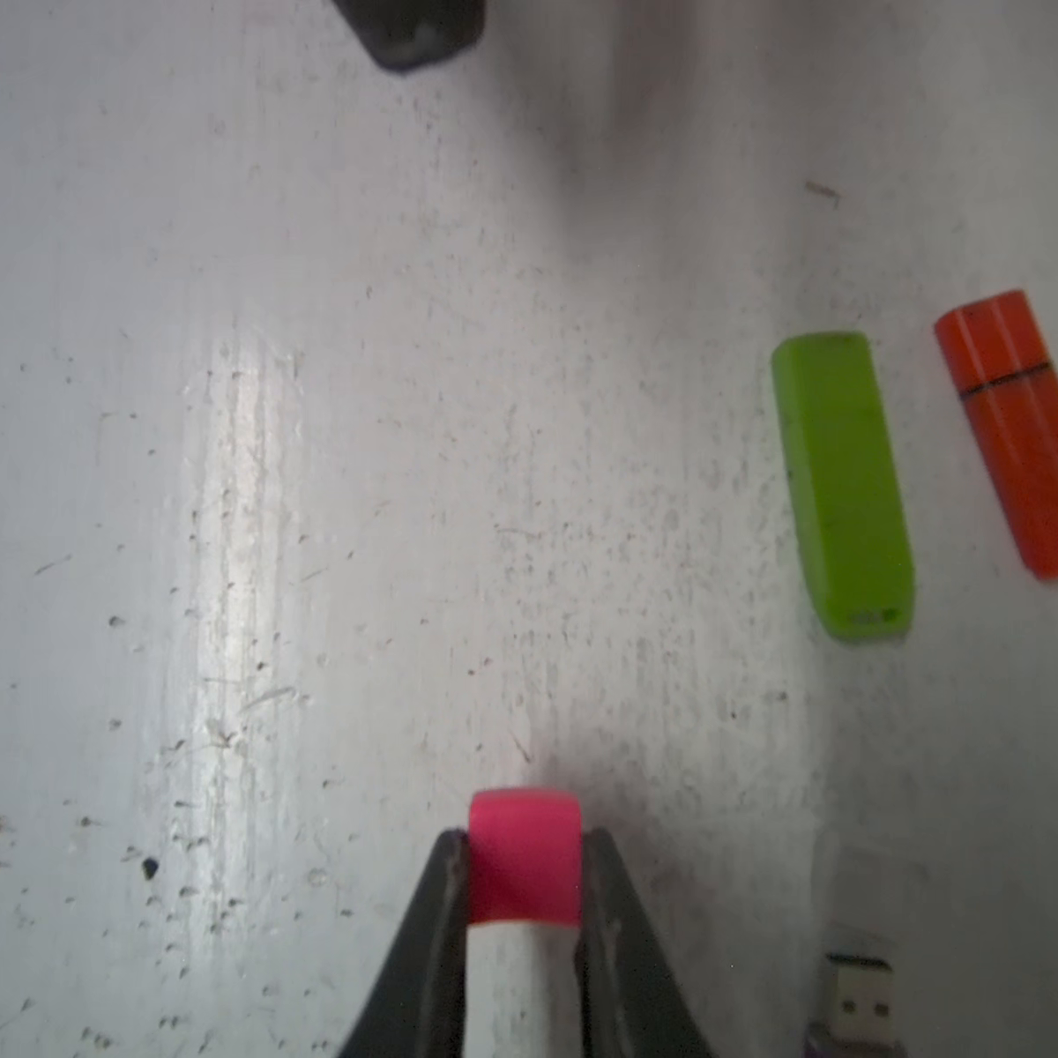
Operator: In the camera image, is it false that the green drive seen at (x=844, y=487) isn't on the orange drive seen at (x=1024, y=429)'s left? Answer in JSON.
Robot: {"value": "yes"}
Operator: Which edge of the photo, left or right, is the orange drive seen at (x=1024, y=429) farther from? Answer in JSON.
Robot: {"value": "left"}
